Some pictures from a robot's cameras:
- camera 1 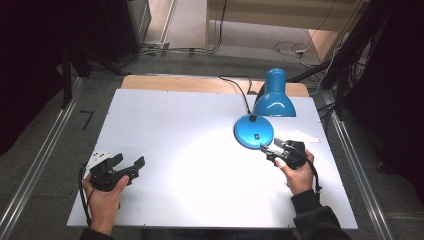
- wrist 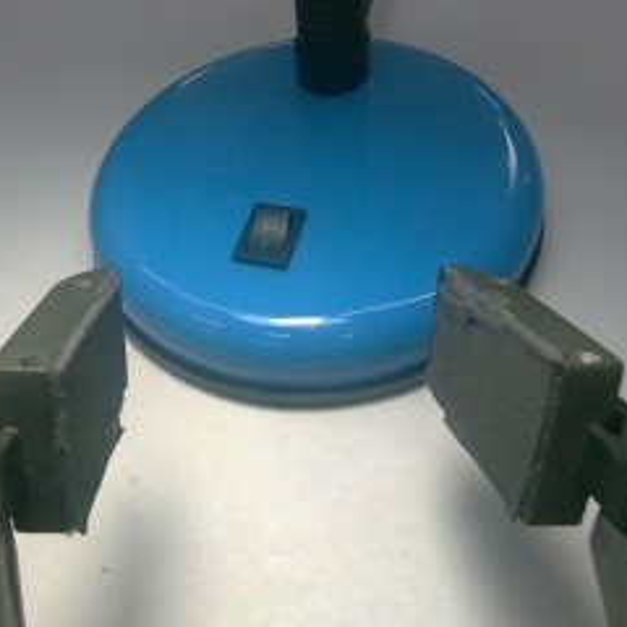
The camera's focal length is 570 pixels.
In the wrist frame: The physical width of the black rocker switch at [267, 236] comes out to 1.4 cm.
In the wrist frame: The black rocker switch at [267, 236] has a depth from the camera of 15.2 cm.
